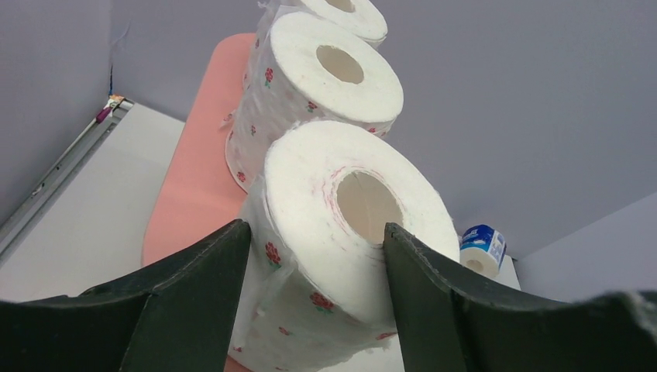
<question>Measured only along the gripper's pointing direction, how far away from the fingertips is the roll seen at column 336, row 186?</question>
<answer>0.019 m</answer>
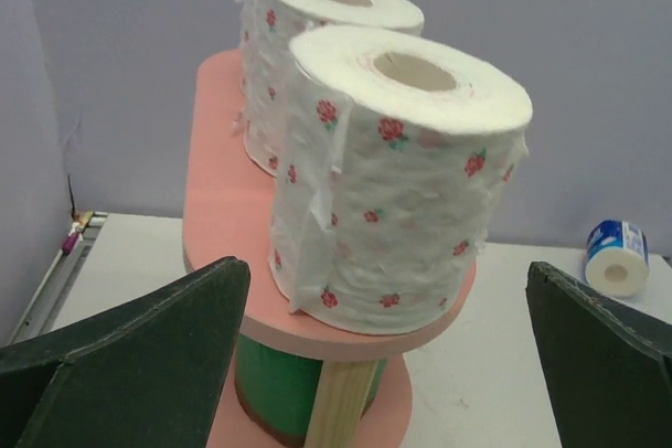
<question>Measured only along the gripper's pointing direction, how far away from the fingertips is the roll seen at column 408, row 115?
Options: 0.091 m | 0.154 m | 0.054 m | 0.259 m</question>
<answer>0.054 m</answer>
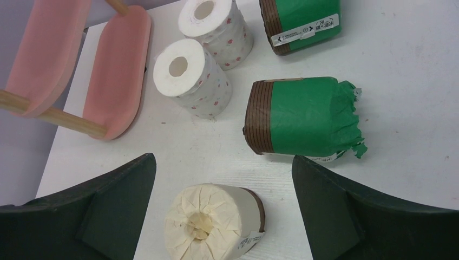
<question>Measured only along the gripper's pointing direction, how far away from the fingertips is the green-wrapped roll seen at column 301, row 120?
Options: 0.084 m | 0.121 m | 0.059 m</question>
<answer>0.121 m</answer>
